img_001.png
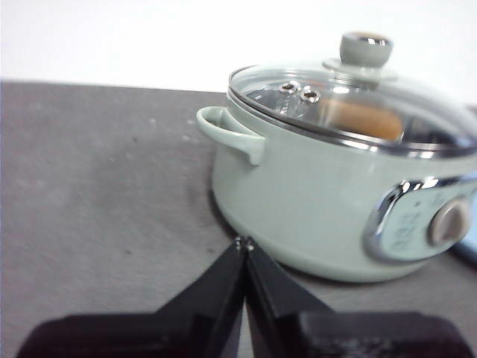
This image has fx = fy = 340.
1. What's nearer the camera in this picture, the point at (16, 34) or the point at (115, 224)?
The point at (115, 224), I think.
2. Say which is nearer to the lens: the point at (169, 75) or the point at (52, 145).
The closer one is the point at (52, 145).
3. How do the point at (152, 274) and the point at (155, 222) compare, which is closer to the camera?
Pretty sure it's the point at (152, 274).
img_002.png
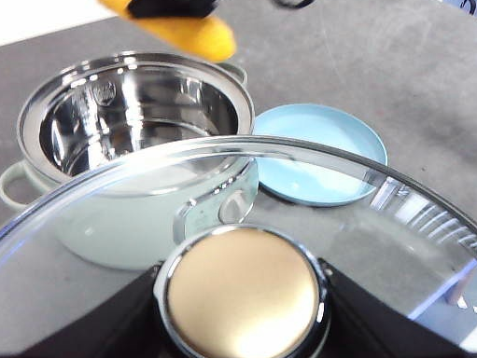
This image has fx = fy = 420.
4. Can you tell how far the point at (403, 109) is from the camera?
I'd estimate 697 millimetres.
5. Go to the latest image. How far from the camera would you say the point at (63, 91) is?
The camera is 483 millimetres from the point at (63, 91).
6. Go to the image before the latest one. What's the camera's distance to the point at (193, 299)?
Looks like 84 millimetres.
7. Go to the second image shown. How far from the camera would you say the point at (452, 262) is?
It's about 170 millimetres away.
